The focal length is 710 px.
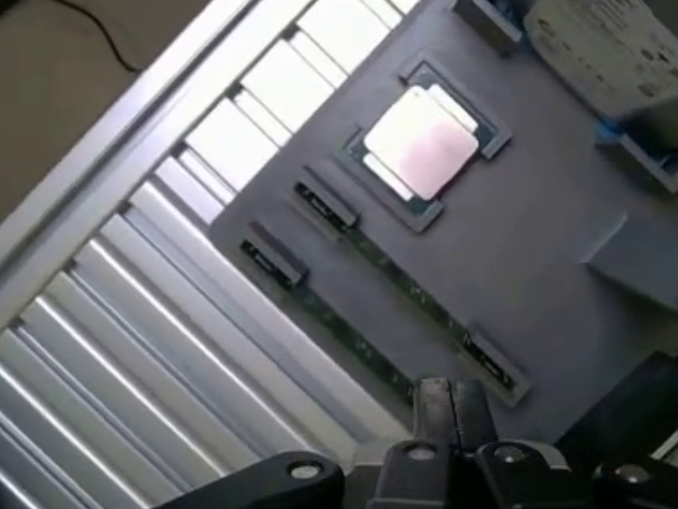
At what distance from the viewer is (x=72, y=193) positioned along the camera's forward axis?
0.36 metres

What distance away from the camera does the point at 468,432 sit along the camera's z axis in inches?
5.04

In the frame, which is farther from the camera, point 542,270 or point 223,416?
point 223,416

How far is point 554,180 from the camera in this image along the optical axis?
329 millimetres

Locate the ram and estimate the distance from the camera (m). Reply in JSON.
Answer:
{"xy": [376, 321], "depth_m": 0.343}

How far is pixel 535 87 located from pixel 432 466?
255mm

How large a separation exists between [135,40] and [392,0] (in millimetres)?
982

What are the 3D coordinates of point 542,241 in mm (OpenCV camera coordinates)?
(97, -6, 332)

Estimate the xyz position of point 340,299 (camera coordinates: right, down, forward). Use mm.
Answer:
(1, 21, 344)

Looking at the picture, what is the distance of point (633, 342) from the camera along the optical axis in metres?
0.33

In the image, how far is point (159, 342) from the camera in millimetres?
361

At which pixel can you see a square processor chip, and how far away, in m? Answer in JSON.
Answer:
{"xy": [421, 141], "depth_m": 0.318}

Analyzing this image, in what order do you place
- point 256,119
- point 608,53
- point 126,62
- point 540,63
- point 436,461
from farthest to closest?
point 126,62 > point 256,119 > point 540,63 > point 608,53 > point 436,461

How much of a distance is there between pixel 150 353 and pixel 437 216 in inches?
6.19

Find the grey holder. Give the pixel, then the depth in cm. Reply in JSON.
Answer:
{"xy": [570, 243], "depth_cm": 33.1}

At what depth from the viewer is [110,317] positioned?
361 mm

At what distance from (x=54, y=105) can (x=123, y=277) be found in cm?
99.3

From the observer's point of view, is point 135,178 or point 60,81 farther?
point 60,81

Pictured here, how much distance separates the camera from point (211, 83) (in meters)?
0.34

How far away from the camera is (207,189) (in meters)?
0.35
